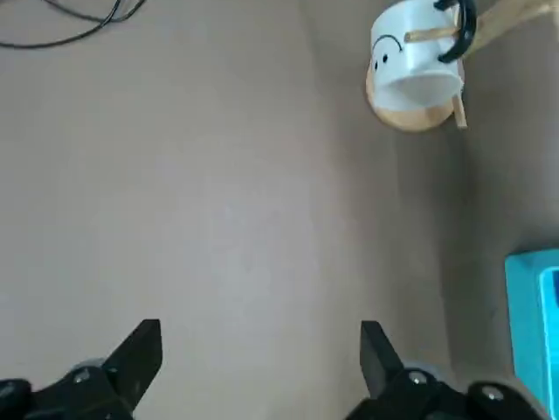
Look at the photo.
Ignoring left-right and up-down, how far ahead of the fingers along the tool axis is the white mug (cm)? 20.7 centimetres
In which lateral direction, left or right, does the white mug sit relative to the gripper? Right
